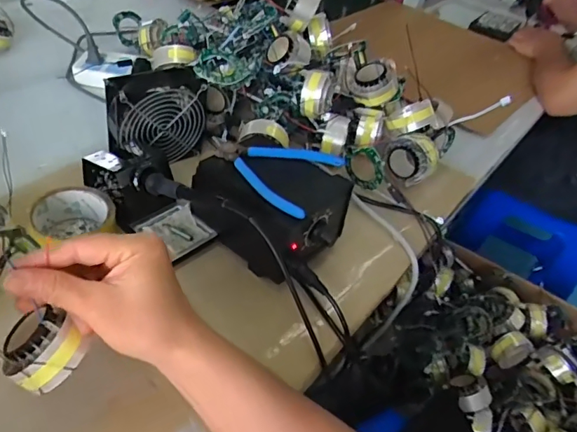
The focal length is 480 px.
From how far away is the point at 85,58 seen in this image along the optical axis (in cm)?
75.8

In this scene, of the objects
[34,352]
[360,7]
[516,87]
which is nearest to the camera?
[34,352]

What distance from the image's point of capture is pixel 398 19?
4.224ft

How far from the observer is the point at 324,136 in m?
0.661

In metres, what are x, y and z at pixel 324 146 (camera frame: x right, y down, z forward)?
(0.048, -0.095, 0.663)

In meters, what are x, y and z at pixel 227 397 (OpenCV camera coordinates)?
(-0.044, 0.128, 0.341)

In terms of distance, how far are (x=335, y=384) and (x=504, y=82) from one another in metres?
0.744

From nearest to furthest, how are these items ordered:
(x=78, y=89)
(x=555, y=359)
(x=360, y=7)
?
(x=78, y=89) → (x=555, y=359) → (x=360, y=7)

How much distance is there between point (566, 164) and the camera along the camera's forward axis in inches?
44.35

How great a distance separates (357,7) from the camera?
1.449m

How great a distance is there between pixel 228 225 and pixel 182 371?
0.220m

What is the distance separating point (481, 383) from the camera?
0.823 metres

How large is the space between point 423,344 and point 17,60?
87.2cm

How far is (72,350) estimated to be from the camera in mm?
338

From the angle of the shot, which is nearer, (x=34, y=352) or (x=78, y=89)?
(x=34, y=352)

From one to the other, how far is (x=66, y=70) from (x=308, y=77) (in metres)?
0.425

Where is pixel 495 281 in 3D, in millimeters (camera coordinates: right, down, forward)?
(449, 142, 1104)

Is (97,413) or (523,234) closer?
(97,413)

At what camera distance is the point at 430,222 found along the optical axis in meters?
0.631

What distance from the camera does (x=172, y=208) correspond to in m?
0.556

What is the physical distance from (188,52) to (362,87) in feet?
0.866

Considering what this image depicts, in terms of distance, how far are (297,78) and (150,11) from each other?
0.554 metres
